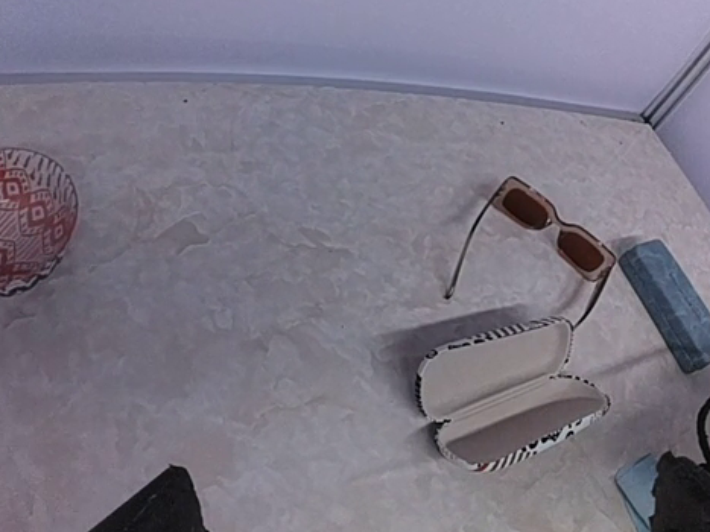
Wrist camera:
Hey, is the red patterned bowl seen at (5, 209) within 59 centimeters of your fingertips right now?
yes
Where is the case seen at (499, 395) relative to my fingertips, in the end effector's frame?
right 6.3 centimeters, down 21.4 centimeters and forward 25.5 centimeters
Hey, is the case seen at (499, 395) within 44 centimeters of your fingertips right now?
yes
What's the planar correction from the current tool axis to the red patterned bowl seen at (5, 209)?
left 31.4 centimeters and down 3.8 centimeters
